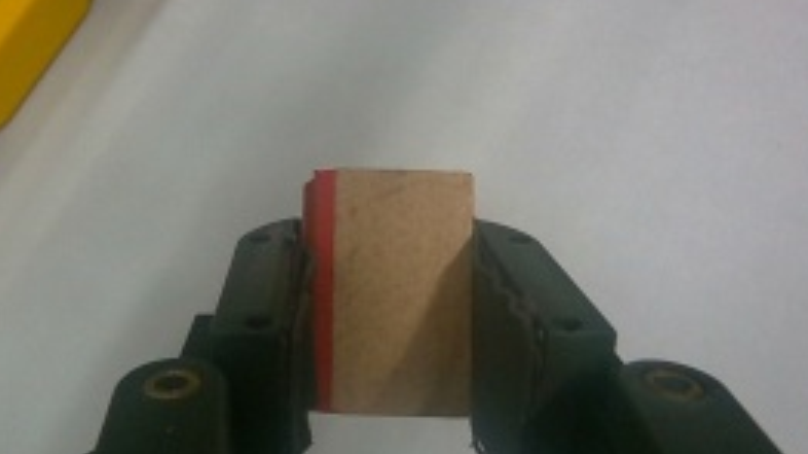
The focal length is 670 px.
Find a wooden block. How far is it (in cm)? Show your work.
Position in the image: (387, 217)
Opposite edges: (390, 171), (390, 415)
Apparent span = 415 - 171 = 244 px
Actual span ≈ 3.3 cm
Depth = focal length · actual span / apparent span = 670 · 3.3 / 244 = 9.1 cm
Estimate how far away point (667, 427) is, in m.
0.062
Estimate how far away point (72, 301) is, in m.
0.200
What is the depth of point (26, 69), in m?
0.210
